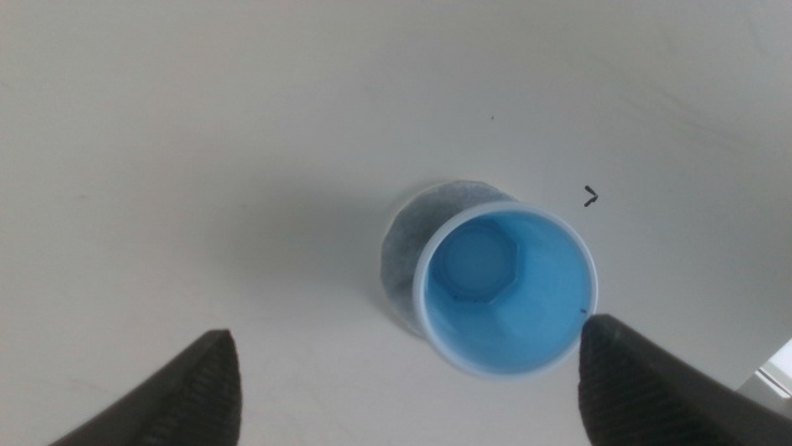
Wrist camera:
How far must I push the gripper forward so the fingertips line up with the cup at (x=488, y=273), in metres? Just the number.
0.155
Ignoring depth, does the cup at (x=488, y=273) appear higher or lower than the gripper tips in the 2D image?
higher
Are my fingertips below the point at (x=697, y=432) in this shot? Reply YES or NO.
NO
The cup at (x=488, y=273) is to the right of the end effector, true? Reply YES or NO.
YES
